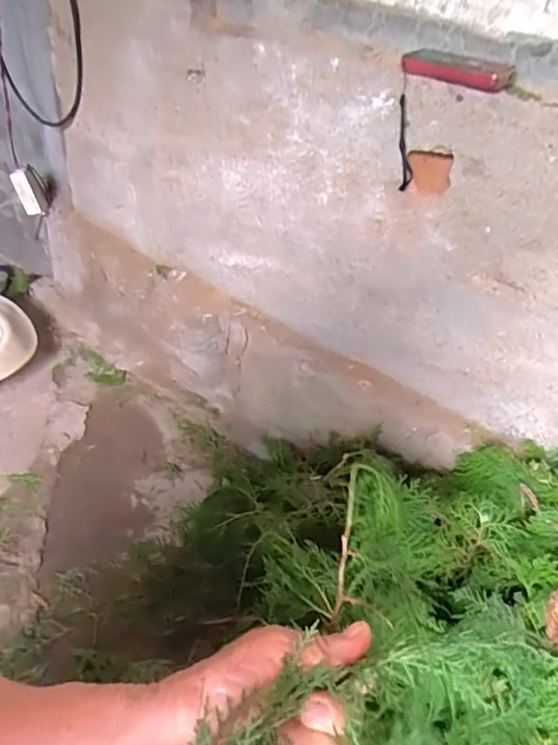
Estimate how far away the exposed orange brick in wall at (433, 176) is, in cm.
69.0
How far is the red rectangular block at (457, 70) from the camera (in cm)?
61.4
